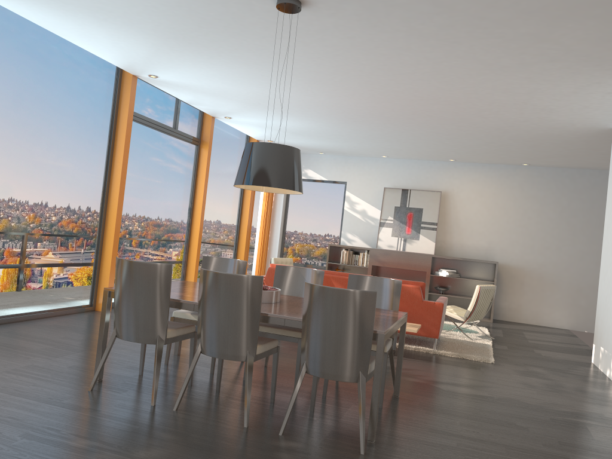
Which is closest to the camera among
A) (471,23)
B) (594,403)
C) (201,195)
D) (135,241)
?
(471,23)

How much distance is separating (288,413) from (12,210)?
4018mm

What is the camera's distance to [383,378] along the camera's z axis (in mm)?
4106

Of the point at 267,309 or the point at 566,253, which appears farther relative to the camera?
the point at 566,253

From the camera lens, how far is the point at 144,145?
7.72m

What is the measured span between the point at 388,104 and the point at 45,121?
4228 mm

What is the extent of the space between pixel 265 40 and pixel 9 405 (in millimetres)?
3822

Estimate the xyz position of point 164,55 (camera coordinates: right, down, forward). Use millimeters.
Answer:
(-1620, -1936, 6049)

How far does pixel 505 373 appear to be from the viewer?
19.0ft

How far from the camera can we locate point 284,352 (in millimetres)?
5657

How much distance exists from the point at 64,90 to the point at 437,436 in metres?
5.41

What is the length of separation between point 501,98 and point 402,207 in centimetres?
499

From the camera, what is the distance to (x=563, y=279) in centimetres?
1038

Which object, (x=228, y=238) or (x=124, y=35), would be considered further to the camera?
(x=228, y=238)

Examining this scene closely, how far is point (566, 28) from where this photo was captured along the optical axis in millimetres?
4281

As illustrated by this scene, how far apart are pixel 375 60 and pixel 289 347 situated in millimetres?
3243

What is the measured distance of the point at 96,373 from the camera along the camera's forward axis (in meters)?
3.80

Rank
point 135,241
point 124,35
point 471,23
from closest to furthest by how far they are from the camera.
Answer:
point 471,23
point 124,35
point 135,241

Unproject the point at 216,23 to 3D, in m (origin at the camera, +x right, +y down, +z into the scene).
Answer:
(-0.83, -1.88, 4.93)

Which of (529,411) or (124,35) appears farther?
(124,35)

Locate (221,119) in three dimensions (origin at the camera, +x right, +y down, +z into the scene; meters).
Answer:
(-1.49, -1.85, 9.32)

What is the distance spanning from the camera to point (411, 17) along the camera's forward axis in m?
4.36

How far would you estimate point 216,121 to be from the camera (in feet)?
31.7
